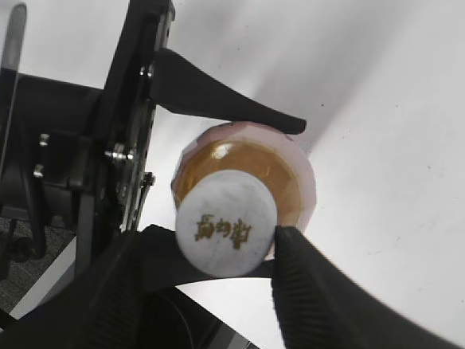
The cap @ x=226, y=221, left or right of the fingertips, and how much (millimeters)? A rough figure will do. right: 5 mm
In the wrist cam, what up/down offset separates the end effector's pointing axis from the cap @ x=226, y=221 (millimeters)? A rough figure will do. up: 15 mm
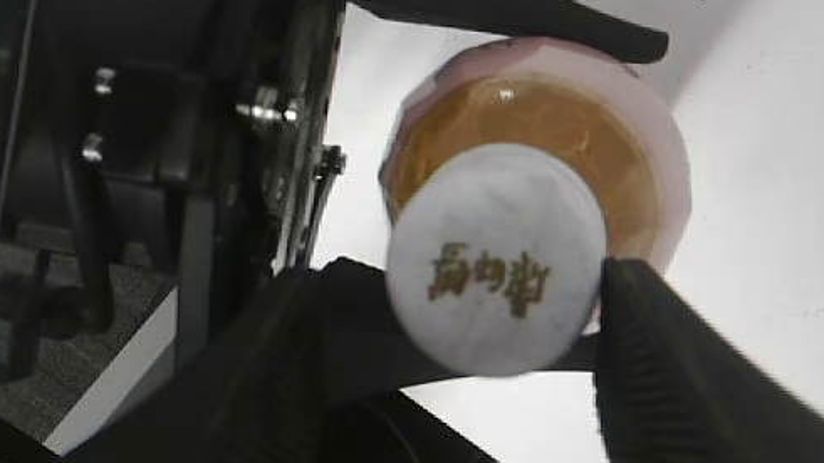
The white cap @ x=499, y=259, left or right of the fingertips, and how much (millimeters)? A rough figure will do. right: 5 mm
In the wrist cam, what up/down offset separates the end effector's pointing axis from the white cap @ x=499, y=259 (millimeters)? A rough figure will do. up: 16 mm
